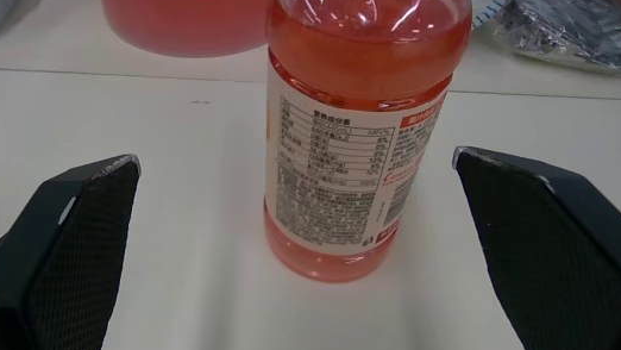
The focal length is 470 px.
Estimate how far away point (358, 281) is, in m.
0.207
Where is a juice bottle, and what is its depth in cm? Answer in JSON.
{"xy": [370, 7], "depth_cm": 12.9}
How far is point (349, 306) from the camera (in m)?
0.200
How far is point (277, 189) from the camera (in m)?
0.188
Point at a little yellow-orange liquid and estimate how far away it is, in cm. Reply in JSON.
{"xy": [368, 33], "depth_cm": 12.9}
